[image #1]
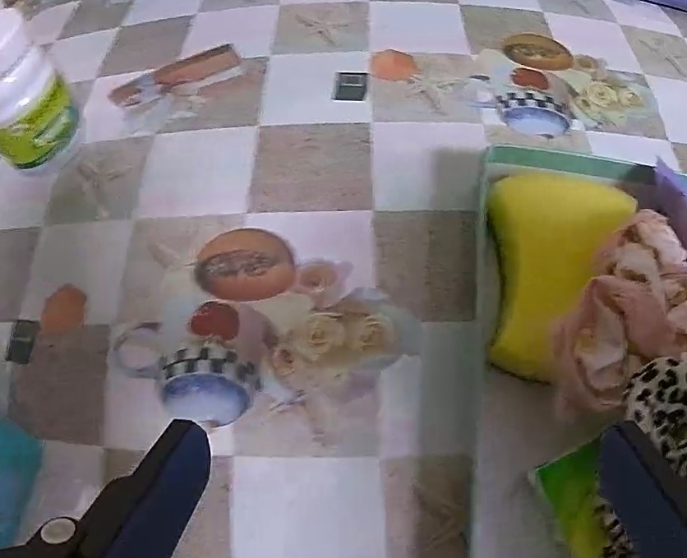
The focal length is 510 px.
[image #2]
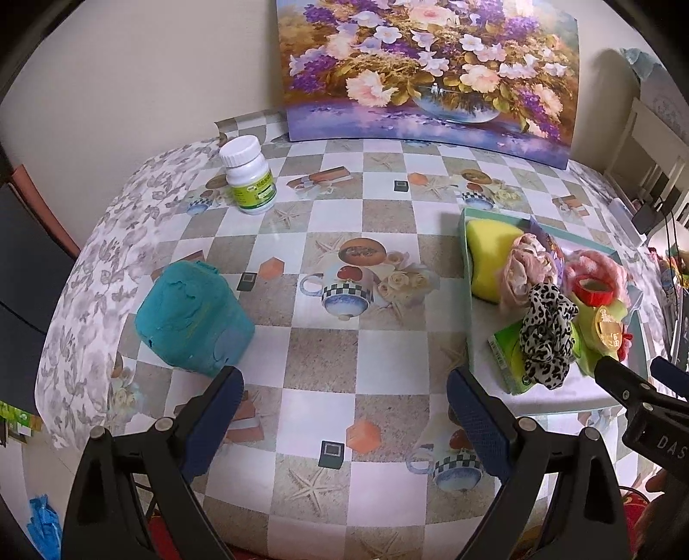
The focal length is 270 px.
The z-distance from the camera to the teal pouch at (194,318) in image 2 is 6.8 in.
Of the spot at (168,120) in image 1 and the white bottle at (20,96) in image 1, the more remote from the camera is the spot at (168,120) in image 1.
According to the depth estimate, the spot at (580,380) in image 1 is 6.7 in from the camera.
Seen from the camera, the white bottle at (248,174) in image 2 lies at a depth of 11.0 in.
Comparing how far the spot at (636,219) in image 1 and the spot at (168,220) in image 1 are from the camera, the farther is the spot at (168,220) in image 1.
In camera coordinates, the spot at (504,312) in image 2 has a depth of 8.6 in.
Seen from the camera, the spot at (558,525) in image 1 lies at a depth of 6.7 in.
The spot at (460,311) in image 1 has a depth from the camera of 9.3 in.
